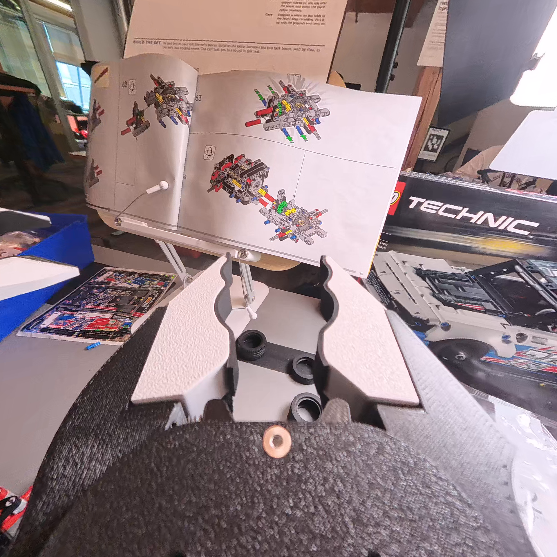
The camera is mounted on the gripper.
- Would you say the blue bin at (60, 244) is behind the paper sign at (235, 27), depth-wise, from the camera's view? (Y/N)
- Y
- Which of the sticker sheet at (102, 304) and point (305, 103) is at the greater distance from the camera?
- the sticker sheet at (102, 304)
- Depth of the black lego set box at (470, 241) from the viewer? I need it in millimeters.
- 267 millimeters
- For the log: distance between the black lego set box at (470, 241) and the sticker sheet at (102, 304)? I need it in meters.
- 0.562 meters
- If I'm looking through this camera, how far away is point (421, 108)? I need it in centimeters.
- 199.2 centimeters
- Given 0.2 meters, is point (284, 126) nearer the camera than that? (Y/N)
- N
